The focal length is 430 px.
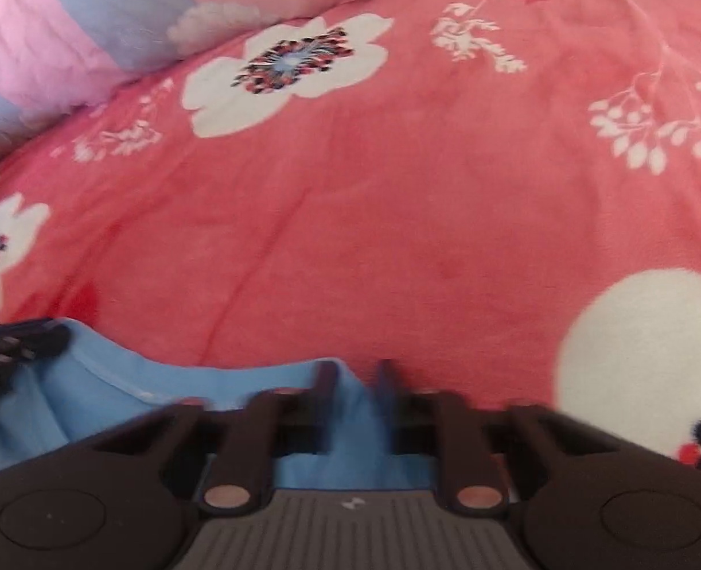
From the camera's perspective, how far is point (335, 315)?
0.184m

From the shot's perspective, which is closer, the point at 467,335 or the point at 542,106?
the point at 467,335

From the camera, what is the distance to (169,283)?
22.9 centimetres

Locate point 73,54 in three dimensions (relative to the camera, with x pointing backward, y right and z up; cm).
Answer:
(-39.6, -34.7, 28.4)

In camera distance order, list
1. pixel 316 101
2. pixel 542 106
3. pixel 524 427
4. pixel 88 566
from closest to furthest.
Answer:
pixel 88 566, pixel 524 427, pixel 542 106, pixel 316 101

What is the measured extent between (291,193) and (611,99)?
0.764 feet

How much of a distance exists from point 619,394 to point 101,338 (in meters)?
0.245

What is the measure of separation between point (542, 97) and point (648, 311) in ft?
0.607

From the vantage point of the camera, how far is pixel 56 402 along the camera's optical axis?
0.547 feet

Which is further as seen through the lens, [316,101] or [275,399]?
[316,101]

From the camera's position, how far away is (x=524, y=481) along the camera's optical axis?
6.9 centimetres

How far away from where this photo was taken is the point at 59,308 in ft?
0.798

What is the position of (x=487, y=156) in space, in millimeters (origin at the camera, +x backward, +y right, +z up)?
(-230, 79, 73)

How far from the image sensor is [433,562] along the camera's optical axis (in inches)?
1.80

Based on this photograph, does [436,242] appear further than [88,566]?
Yes

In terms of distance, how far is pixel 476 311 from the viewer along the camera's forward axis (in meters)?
0.166

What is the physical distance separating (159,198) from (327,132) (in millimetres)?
135

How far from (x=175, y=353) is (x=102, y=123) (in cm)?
39.0

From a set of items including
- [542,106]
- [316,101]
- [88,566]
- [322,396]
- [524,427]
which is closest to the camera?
[88,566]

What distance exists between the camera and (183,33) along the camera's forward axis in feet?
1.375

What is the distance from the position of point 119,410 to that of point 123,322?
7.3 cm

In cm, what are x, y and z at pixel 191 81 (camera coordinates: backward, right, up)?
(-41.7, -17.8, 22.6)

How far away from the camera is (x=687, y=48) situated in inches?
10.85
